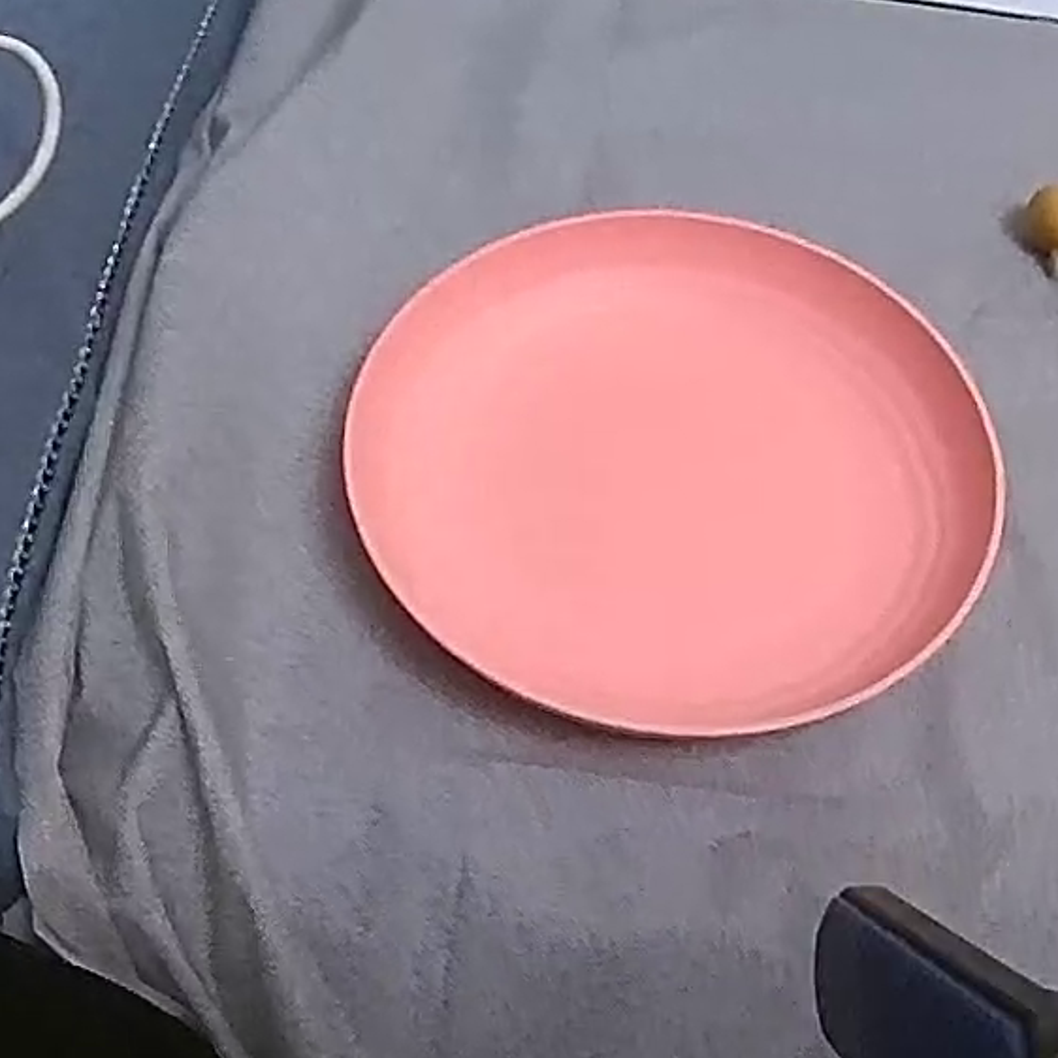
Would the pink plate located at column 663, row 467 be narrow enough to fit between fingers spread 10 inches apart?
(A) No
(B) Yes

(B)

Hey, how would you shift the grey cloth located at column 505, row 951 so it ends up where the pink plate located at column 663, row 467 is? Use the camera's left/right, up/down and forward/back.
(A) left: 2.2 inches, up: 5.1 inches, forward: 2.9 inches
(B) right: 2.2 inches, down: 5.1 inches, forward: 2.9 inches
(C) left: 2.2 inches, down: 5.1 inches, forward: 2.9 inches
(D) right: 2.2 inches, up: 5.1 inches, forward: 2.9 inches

(D)

